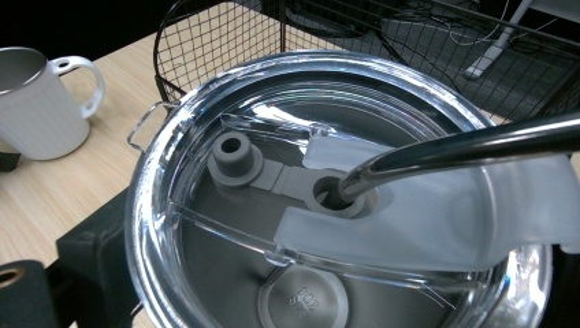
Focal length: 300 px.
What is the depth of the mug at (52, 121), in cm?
34.3
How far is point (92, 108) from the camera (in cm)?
37.3
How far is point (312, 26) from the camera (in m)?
1.778
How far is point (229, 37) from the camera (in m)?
0.535
